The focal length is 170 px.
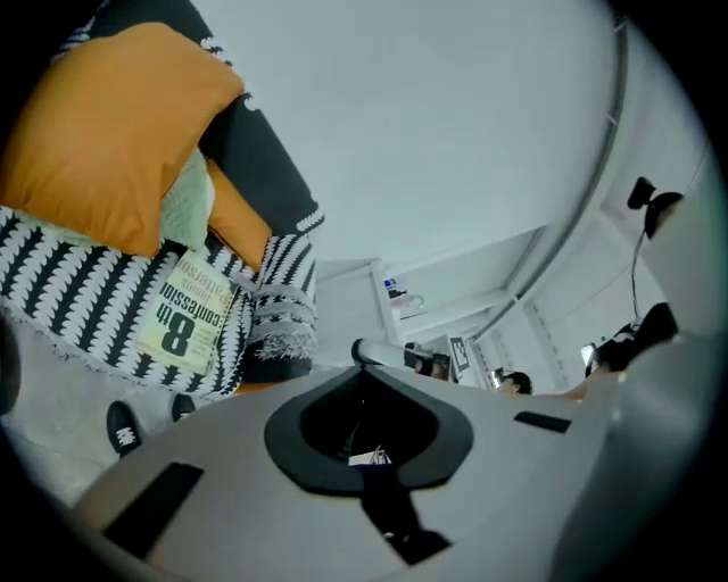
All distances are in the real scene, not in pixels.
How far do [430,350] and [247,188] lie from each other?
66.0 cm

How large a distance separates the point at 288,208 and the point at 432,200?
649mm

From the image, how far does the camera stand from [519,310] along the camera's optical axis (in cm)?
212.6

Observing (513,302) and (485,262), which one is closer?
(485,262)

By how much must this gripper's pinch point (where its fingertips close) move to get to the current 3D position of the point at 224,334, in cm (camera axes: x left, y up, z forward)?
(36.5, -7.4, 25.6)

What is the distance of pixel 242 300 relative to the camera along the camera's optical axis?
46.2cm

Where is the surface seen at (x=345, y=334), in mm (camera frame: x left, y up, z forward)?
(90, -257, 875)

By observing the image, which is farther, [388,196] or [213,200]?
[388,196]

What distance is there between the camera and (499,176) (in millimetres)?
646

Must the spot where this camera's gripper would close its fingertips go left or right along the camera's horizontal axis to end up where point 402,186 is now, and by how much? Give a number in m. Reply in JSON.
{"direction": "right", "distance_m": 0.164}

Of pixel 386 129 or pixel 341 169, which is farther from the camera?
pixel 341 169

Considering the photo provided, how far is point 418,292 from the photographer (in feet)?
5.67

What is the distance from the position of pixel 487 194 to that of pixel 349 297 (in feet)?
3.14

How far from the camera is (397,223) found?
2.743 ft

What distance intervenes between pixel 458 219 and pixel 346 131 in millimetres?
737

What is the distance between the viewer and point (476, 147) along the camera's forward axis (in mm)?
532

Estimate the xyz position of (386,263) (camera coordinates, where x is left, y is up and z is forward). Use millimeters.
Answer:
(-150, 144, 1074)

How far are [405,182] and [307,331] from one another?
0.69 m

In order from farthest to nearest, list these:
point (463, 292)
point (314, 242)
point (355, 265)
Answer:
point (463, 292) → point (355, 265) → point (314, 242)

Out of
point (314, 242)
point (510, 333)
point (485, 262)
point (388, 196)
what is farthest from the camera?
point (510, 333)

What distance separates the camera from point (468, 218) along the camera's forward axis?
86.1 cm

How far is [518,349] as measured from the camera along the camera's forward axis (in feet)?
7.84

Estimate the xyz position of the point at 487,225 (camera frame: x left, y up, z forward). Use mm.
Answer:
(-793, 383, 917)

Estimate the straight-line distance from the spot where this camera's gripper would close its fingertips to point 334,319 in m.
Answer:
0.85

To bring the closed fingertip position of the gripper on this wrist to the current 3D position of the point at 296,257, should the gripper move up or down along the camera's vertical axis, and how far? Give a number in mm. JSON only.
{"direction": "up", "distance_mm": 157}

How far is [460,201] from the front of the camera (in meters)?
0.76

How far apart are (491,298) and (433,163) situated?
2346 mm
